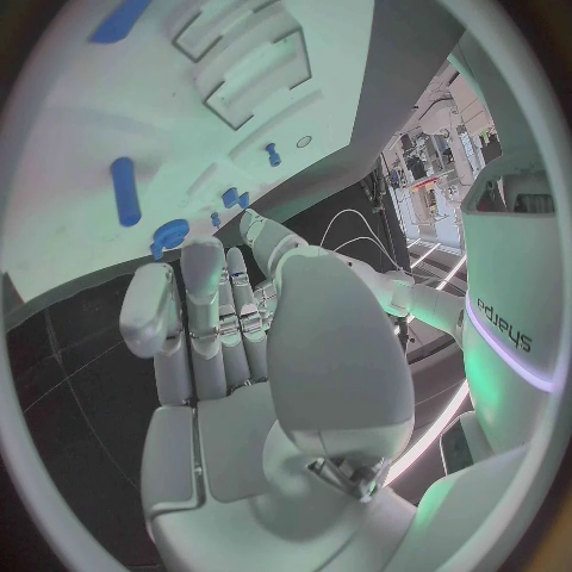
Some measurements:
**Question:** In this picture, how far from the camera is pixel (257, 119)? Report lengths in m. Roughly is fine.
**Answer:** ~0.12 m

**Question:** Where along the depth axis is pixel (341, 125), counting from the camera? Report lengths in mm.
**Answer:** ~179 mm

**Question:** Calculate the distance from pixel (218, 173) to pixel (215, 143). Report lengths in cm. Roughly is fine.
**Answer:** ~5 cm

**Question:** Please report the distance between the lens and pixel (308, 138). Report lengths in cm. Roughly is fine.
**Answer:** ~18 cm

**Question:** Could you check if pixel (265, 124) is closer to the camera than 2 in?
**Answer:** No

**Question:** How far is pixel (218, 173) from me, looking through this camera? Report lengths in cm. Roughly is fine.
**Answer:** ~17 cm

